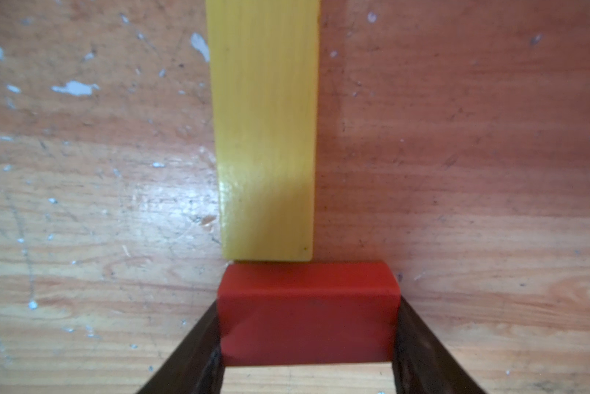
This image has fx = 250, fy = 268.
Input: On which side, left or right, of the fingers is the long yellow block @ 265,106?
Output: Left, no doubt.
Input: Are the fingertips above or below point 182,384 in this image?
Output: In the image, the fingertips are above point 182,384.
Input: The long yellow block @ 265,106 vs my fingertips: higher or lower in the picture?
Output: The long yellow block @ 265,106 is higher in the picture.
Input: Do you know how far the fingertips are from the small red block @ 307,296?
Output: Roughly 2.2cm.
